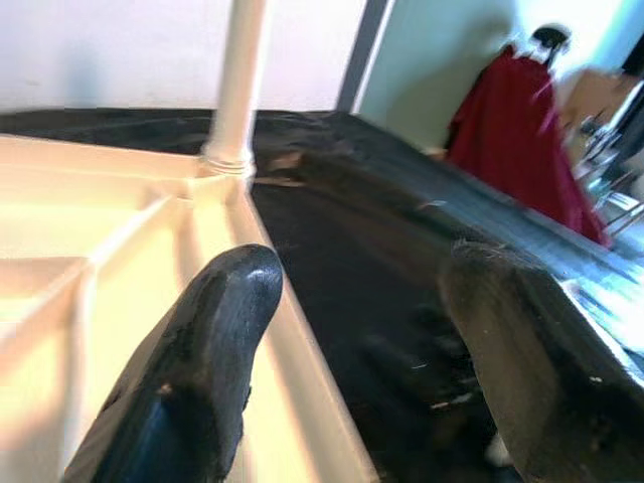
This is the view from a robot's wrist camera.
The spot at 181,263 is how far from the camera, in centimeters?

Approximately 27.3 centimeters.

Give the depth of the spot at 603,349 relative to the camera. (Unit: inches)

Around 2.4 inches.

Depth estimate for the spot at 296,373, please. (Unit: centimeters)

I'd say 22.4 centimeters.

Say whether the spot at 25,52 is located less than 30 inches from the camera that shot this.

yes

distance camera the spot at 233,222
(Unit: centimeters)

It's 33.7 centimeters away.

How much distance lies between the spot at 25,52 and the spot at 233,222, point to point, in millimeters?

I get 321 millimeters.

